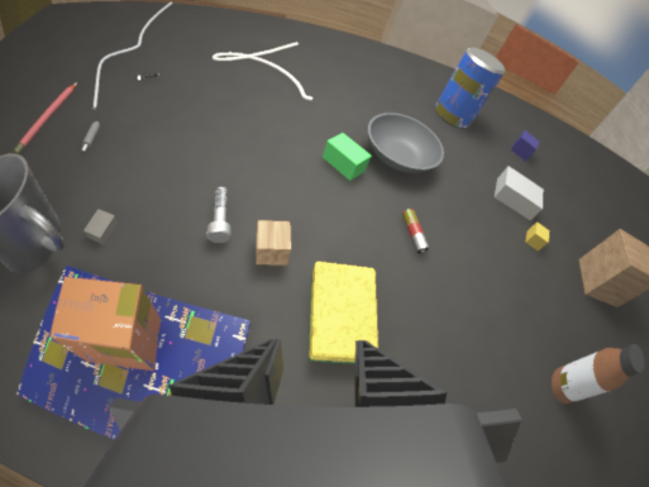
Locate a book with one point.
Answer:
(99, 383)

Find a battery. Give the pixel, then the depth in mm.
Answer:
(415, 230), 378 mm

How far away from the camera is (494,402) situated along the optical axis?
30.4 cm

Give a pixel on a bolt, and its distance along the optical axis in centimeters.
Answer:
[219,227], 31.9 centimeters

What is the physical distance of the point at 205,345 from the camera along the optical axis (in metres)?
0.272

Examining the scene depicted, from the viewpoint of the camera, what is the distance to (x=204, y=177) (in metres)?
0.373

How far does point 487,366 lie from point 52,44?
854 mm

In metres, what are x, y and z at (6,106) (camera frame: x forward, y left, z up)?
(0.375, 0.489, 0.216)

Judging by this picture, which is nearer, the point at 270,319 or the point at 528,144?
the point at 270,319

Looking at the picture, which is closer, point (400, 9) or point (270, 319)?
point (270, 319)

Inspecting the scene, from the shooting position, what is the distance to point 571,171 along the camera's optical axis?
1.864 ft

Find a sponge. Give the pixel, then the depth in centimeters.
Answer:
[340, 311], 29.9 centimeters

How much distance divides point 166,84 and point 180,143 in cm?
13.4

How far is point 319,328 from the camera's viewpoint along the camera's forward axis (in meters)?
0.287

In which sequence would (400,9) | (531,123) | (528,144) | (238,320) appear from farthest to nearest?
(400,9), (531,123), (528,144), (238,320)

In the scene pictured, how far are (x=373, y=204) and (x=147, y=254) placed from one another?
246 millimetres

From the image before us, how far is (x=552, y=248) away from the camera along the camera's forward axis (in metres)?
0.438

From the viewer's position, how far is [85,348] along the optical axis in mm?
202

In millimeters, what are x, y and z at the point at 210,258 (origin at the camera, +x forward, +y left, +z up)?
(326, 107, -13)

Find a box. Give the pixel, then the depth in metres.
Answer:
(106, 323), 0.199 metres

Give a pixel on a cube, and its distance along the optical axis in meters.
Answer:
(273, 242), 0.315 meters

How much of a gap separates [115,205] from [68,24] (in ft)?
1.778

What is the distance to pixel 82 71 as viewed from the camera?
1.436ft
